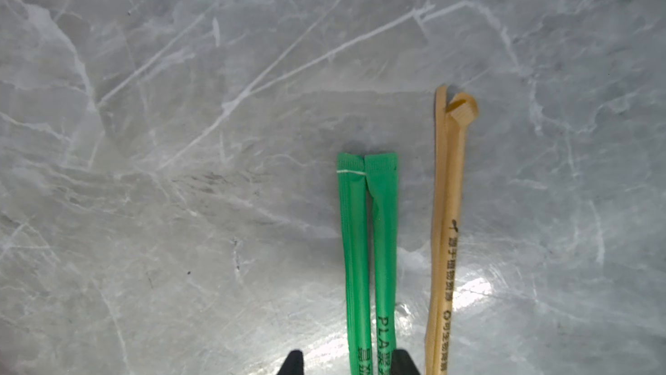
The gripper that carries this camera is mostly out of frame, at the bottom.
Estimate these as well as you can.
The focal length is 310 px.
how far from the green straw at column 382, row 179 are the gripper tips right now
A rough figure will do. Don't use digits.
Seven centimetres
